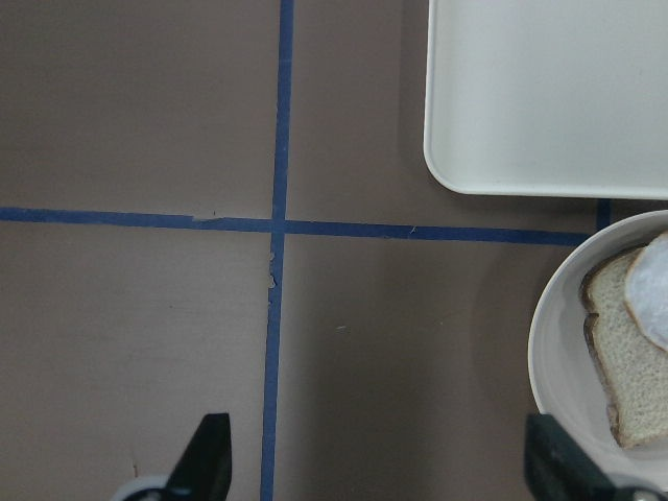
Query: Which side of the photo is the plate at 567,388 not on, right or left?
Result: left
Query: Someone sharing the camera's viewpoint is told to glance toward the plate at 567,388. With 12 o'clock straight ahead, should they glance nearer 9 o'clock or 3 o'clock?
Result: 3 o'clock
